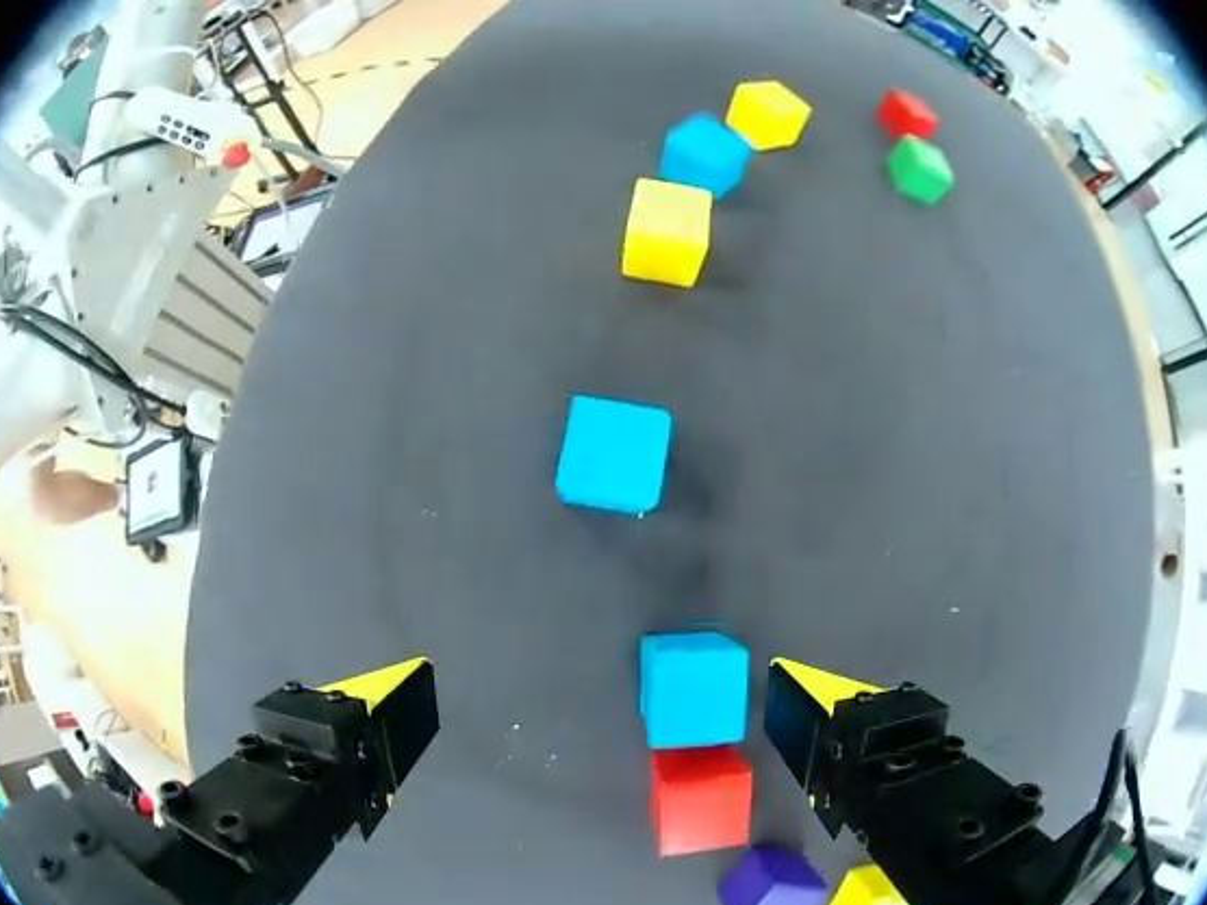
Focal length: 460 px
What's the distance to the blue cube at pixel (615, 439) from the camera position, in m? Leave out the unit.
0.130
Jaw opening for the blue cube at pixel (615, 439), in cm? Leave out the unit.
3.0
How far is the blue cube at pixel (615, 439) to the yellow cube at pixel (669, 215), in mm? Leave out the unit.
89
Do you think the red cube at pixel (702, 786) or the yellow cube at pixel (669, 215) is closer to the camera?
red cube
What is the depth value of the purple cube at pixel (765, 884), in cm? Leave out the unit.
12.2
